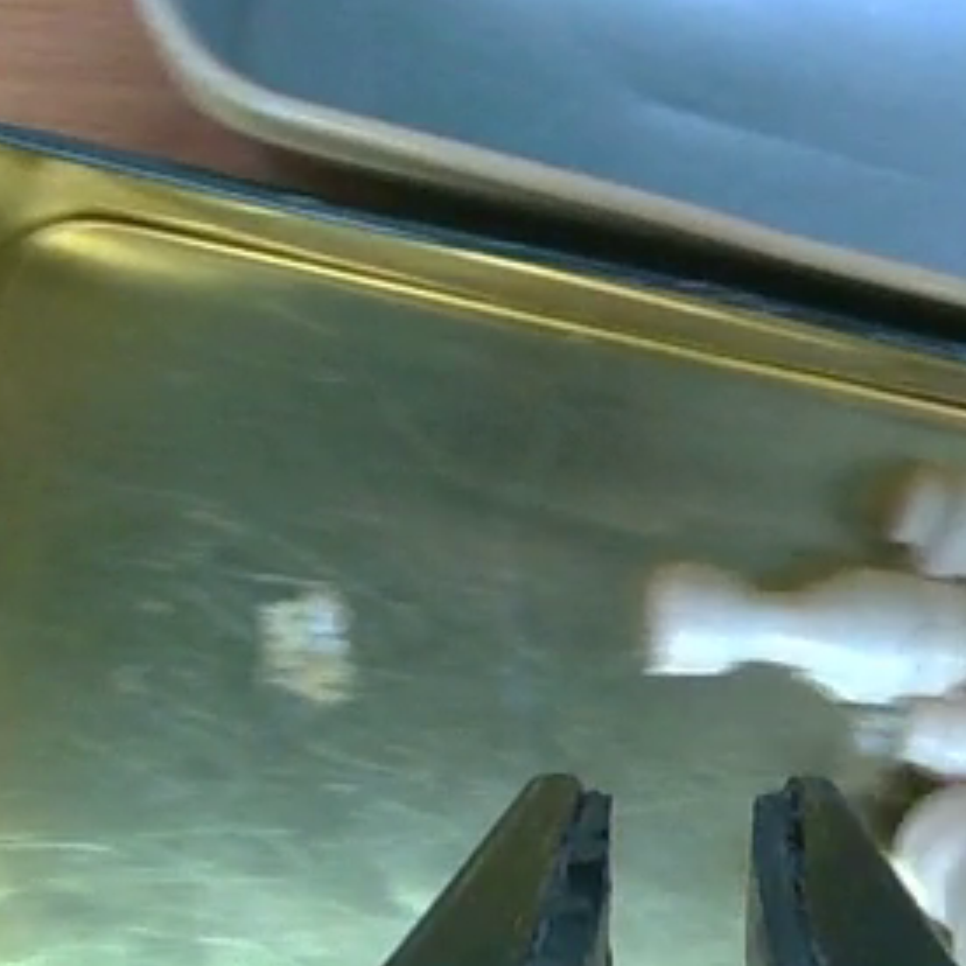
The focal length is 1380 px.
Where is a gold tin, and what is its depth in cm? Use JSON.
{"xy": [15, 848], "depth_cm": 16.8}
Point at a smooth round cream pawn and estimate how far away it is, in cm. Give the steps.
Pixel: (876, 638)
Edges: (880, 703), (885, 573)
Apparent size = √((885 - 880)² + (703 - 573)²) = 130 px
True size ≈ 1.6 cm
Distance from the camera = focal length · true size / apparent size = 1380 · 1.6 / 130 = 17.0 cm
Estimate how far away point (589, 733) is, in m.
0.18
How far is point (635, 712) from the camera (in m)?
0.18
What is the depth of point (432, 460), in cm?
17.8
